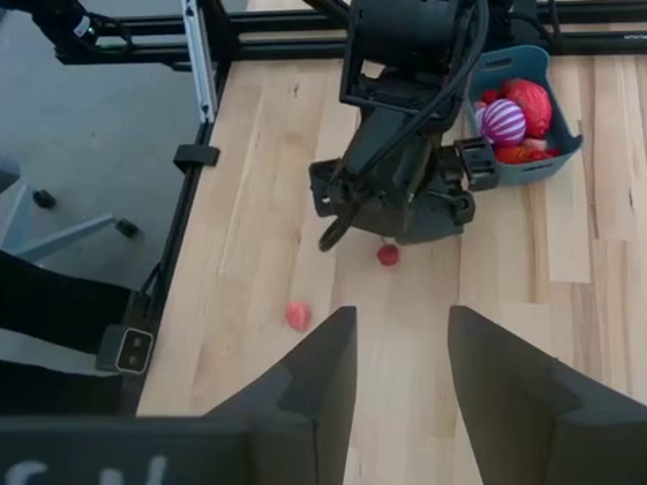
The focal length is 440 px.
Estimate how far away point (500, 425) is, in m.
0.076
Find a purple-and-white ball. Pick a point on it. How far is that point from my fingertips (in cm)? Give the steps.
Where the fingertips would meet: at (409, 320), depth ≈ 10.9 cm
Purple-and-white ball: at (503, 120), depth ≈ 47.7 cm
Forward = object depth − fingertip depth = 47.7 − 10.9 = 36.8 cm
Right of the fingertips ≈ 14.0 cm
Down from the fingertips ≈ -15.7 cm
Total distance = √(forward² + right² + down²) = √(36.8² + 14.0² + (-15.7)²) = 42.4 cm
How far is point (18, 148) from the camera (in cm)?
181.7
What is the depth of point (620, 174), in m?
0.494
